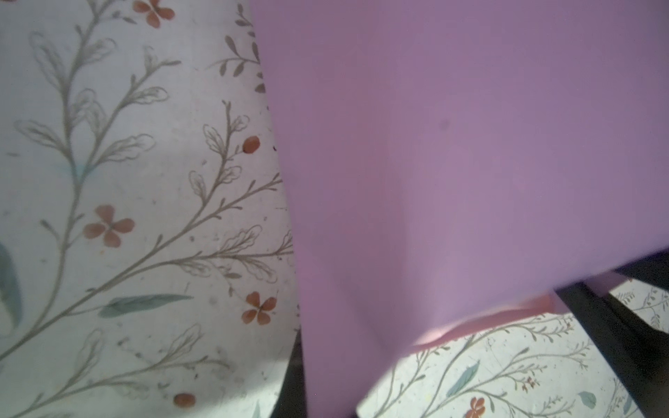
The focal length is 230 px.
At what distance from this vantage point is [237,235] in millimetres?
96

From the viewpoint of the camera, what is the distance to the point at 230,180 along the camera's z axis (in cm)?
9.5

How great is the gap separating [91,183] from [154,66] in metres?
0.045

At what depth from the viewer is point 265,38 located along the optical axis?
97 mm

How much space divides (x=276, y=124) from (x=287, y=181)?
23 mm

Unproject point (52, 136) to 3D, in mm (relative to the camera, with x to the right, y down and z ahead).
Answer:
(-89, -22, 79)

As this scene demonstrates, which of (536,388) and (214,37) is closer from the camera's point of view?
(214,37)

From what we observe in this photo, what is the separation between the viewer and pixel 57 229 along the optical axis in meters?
0.079

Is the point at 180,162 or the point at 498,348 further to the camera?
the point at 498,348

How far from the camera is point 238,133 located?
3.76 inches

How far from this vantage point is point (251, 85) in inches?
3.80

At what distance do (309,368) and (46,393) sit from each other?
0.298 feet

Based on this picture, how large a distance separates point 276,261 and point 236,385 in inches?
1.94

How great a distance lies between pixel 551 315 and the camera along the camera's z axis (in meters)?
0.152

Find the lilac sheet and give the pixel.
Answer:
(452, 163)

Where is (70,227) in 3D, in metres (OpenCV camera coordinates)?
(-0.085, 0.007, 0.080)

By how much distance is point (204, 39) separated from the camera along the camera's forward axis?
0.298 ft
